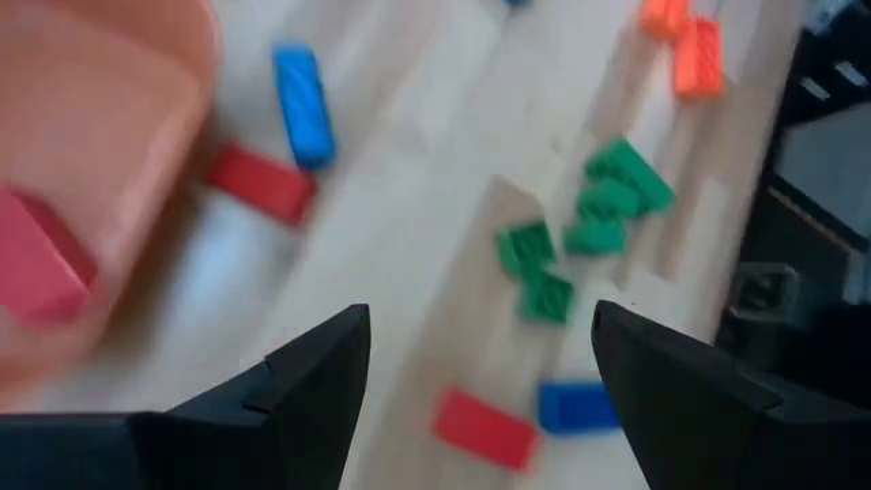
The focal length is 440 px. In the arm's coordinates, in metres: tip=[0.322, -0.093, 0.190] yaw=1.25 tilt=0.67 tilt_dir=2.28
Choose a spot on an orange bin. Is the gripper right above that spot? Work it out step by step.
Orange bin: pixel (110, 60)
Going straight down, the gripper lands at: (348, 337)
Error right in the picture ~ -0.141 m
Error up in the picture ~ 0.150 m
Picture right, in the arm's axes = (cos(yaw), sin(yaw)) = (cos(1.25), sin(1.25)) = (0.315, 0.949)
Picture up, in the arm's axes = (-sin(yaw), cos(yaw)) = (-0.949, 0.315)
Move = error right * picture right + error up * picture up = -0.141 * (0.315, 0.949) + 0.150 * (-0.949, 0.315) = (-0.187, -0.087) m
Goal = tip + move = (0.322, -0.093) + (-0.187, -0.087) = (0.135, -0.180) m
Length of the move = sqrt((-0.187)**2 + (-0.087)**2) = 0.206 m
Lined up (within 0.02 m)? 0.206 >= 0.02, so no
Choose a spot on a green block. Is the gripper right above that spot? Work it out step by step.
Green block: pixel (524, 245)
Going straight down, the gripper lands at: (348, 337)
Error right in the picture ~ 0.109 m
Error up in the picture ~ 0.060 m
Picture right, in the arm's axes = (cos(yaw), sin(yaw)) = (cos(1.25), sin(1.25)) = (0.315, 0.949)
Picture up, in the arm's axes = (-sin(yaw), cos(yaw)) = (-0.949, 0.315)
Move = error right * picture right + error up * picture up = 0.109 * (0.315, 0.949) + 0.060 * (-0.949, 0.315) = (-0.023, 0.122) m
Goal = tip + move = (0.322, -0.093) + (-0.023, 0.122) = (0.299, 0.029) m
Length of the move = sqrt((-0.023)**2 + 0.122**2) = 0.124 m
Lined up (within 0.02 m)? 0.124 >= 0.02, so no
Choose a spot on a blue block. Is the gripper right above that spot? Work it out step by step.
Blue block: pixel (297, 79)
Going straight down, the gripper lands at: (348, 337)
Error right in the picture ~ -0.042 m
Error up in the picture ~ 0.142 m
Picture right, in the arm's axes = (cos(yaw), sin(yaw)) = (cos(1.25), sin(1.25)) = (0.315, 0.949)
Picture up, in the arm's axes = (-sin(yaw), cos(yaw)) = (-0.949, 0.315)
Move = error right * picture right + error up * picture up = -0.042 * (0.315, 0.949) + 0.142 * (-0.949, 0.315) = (-0.148, 0.005) m
Goal = tip + move = (0.322, -0.093) + (-0.148, 0.005) = (0.174, -0.088) m
Length of the move = sqrt((-0.148)**2 + 0.005**2) = 0.148 m
Lined up (within 0.02 m)? 0.148 >= 0.02, so no
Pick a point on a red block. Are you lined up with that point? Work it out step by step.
Red block: pixel (472, 426)
Going straight down, the gripper lands at: (348, 337)
Error right in the picture ~ 0.070 m
Error up in the picture ~ -0.053 m
Picture right, in the arm's axes = (cos(yaw), sin(yaw)) = (cos(1.25), sin(1.25)) = (0.315, 0.949)
Picture up, in the arm's axes = (-sin(yaw), cos(yaw)) = (-0.949, 0.315)
Move = error right * picture right + error up * picture up = 0.070 * (0.315, 0.949) + (-0.053) * (-0.949, 0.315) = (0.072, 0.050) m
Goal = tip + move = (0.322, -0.093) + (0.072, 0.050) = (0.394, -0.043) m
Length of the move = sqrt(0.072**2 + 0.050**2) = 0.088 m
Lined up (within 0.02 m)? 0.088 >= 0.02, so no
